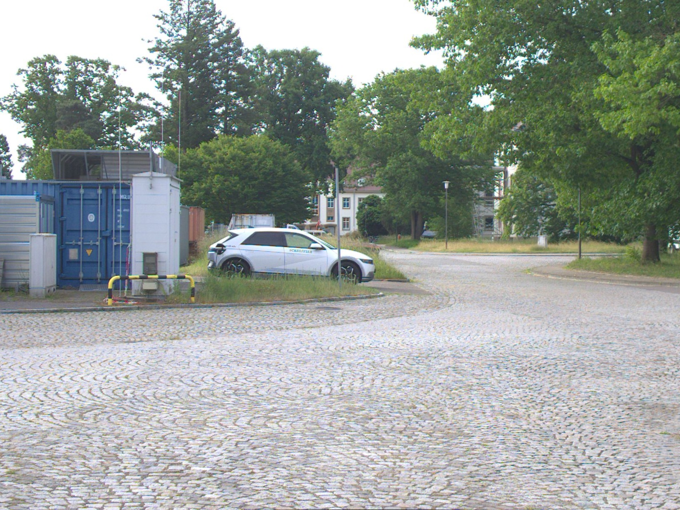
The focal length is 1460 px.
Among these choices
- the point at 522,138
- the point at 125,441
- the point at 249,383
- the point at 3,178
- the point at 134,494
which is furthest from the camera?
the point at 522,138

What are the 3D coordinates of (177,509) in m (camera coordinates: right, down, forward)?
(-0.92, 1.43, 8.27)

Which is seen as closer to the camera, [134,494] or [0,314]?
[134,494]

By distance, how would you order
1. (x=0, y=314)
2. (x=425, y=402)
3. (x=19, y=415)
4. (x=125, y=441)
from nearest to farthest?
(x=125, y=441) → (x=19, y=415) → (x=425, y=402) → (x=0, y=314)

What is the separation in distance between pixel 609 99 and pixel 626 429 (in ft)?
117

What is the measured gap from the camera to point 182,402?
13.4 m

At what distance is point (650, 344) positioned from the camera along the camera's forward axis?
68.2 ft

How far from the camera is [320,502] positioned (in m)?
8.66

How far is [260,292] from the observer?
106 ft

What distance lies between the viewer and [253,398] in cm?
1389

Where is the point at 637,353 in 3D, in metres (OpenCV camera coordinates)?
(4.02, 1.33, 19.64)

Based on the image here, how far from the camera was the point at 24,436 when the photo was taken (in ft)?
36.1

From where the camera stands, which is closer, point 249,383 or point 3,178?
point 249,383

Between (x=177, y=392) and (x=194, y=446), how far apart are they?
3491 mm

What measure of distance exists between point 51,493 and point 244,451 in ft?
7.02

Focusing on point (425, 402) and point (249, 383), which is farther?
point (249, 383)

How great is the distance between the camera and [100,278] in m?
34.9

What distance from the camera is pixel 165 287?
3062 centimetres

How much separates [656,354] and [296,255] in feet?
67.7

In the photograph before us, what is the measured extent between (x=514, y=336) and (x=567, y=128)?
95.4 ft

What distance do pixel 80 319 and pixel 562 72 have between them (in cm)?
2752

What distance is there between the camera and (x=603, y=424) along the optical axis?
12703mm

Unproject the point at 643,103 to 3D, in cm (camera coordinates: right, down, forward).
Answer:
(914, -454, 4368)
